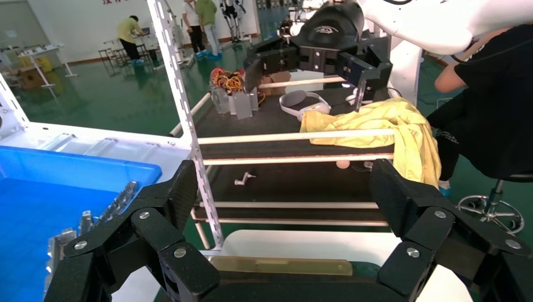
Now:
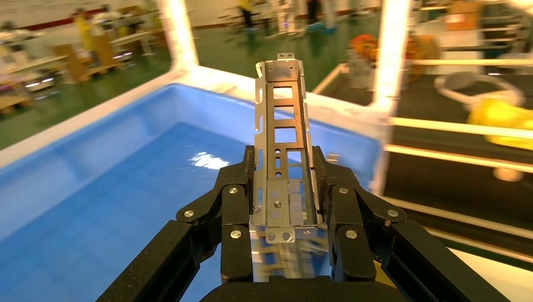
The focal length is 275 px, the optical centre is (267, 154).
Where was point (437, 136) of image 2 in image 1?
[277, 145]
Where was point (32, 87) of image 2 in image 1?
out of view
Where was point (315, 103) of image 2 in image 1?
[142, 141]
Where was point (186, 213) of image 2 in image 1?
on the gripper
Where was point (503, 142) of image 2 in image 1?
[317, 142]
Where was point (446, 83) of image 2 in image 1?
[286, 101]
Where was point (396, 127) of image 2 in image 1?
[248, 143]
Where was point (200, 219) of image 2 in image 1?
on the gripper
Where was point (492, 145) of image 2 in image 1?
[314, 146]
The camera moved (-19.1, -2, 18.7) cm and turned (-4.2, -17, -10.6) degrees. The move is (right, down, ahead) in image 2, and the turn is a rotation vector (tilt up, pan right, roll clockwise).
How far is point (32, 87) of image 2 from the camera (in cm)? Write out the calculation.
Same point in image 1: out of view, so can't triangulate
Depth by eye ≈ 323.8 cm
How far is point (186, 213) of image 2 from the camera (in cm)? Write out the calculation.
Same point in image 1: it moves with the camera, so can't triangulate
Depth by eye ≈ 10.8 cm
